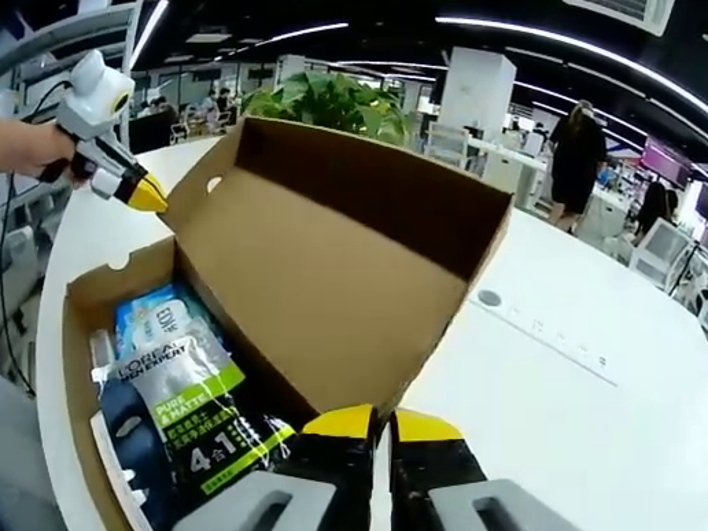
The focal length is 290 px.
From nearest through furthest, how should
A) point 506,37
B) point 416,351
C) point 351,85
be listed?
point 416,351, point 351,85, point 506,37

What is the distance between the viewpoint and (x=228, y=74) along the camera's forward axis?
506.6 cm

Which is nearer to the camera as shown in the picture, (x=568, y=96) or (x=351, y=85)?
(x=351, y=85)

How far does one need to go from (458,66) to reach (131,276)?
231.50 inches

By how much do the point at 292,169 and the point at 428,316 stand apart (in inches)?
7.33

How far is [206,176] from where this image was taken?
11.30 inches

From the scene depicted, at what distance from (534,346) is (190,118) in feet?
19.615

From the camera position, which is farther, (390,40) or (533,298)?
(390,40)

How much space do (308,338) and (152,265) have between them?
23.2 cm

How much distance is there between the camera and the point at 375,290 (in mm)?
183

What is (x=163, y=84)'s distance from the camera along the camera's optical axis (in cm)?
429.0

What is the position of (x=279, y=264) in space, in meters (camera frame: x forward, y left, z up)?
(0.216, 0.057, 0.001)

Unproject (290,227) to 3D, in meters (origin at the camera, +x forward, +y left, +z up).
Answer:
(0.231, 0.052, 0.031)

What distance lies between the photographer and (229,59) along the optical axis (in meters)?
4.877

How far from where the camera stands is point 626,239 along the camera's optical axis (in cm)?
163.1

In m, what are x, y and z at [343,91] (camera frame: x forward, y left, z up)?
(0.503, 0.027, 0.346)

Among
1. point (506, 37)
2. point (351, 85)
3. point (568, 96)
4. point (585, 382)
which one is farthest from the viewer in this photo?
point (568, 96)

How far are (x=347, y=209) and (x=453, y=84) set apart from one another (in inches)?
224.79

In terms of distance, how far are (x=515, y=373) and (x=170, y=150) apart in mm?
1562

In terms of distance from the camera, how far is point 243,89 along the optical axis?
5.419 meters

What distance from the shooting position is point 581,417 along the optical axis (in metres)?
0.221

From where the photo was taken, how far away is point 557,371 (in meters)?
0.285

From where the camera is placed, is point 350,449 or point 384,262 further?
point 384,262
